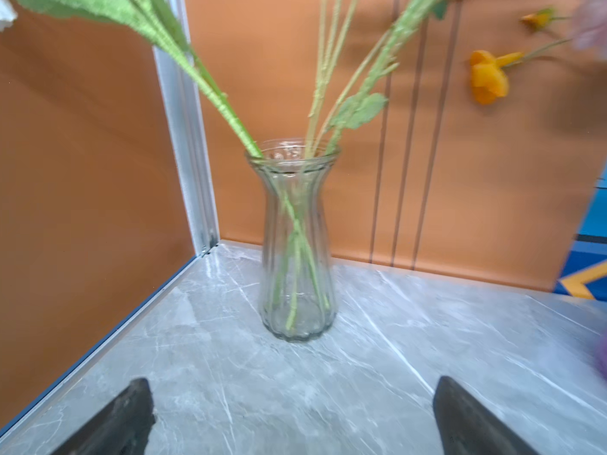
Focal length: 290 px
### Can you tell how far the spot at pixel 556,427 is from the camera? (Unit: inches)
10.8 in

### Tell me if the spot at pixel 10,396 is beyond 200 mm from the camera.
yes

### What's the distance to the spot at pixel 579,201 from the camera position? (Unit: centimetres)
40.6 cm

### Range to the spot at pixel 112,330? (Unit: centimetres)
42.9 cm

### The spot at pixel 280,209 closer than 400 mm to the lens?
yes

